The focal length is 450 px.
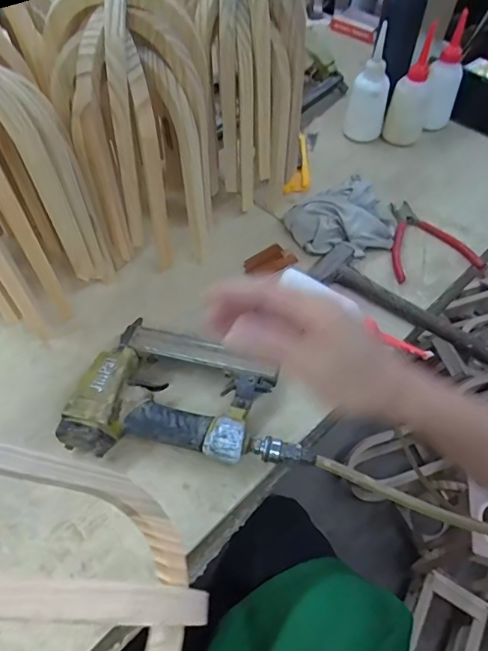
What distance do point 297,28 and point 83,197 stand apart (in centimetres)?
29.5

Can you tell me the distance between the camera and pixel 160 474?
0.433 meters

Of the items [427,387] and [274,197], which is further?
[274,197]

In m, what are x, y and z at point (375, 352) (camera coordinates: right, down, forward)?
(0.077, 0.016, 0.267)

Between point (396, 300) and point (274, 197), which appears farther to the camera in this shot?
point (274, 197)

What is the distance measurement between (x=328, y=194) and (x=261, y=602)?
51.6 cm

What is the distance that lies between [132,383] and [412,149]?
584 millimetres

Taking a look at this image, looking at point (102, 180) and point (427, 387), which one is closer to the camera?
point (427, 387)

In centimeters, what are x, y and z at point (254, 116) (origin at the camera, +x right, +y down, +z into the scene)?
(1.3, -24.6, 53.5)

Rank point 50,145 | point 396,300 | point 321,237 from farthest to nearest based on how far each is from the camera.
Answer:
point 321,237 > point 396,300 > point 50,145

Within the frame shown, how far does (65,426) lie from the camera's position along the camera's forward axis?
418 millimetres

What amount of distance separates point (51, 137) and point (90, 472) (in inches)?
11.28

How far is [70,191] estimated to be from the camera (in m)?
0.440

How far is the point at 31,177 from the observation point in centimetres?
39.9

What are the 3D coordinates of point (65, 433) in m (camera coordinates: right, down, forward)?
(-0.164, 0.099, 0.416)

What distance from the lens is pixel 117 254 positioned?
0.560m

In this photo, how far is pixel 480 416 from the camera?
0.971ft

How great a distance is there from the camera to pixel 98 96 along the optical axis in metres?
0.411

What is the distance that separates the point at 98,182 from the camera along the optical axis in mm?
477

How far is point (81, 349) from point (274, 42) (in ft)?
1.324

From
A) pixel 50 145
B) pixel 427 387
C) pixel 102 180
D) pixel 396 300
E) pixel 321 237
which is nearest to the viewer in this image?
pixel 427 387

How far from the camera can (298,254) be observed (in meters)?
0.609

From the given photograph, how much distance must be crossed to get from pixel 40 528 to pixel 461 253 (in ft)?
1.904
